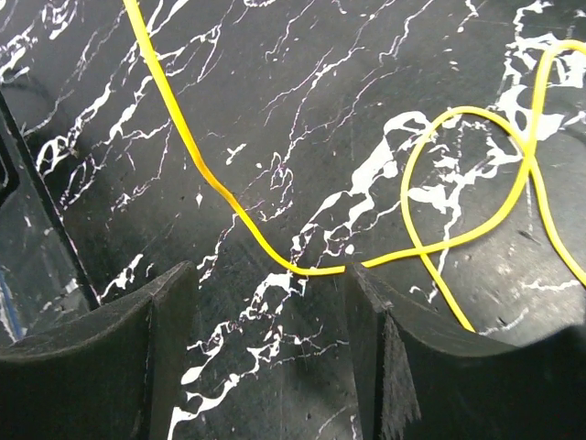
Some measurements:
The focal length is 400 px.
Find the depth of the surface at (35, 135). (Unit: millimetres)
322 millimetres.

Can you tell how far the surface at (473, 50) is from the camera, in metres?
0.189 metres.

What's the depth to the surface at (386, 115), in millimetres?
200 millimetres.

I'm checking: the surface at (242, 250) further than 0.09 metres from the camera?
Yes.

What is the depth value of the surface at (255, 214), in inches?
8.6 inches.

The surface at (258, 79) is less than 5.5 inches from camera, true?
No.

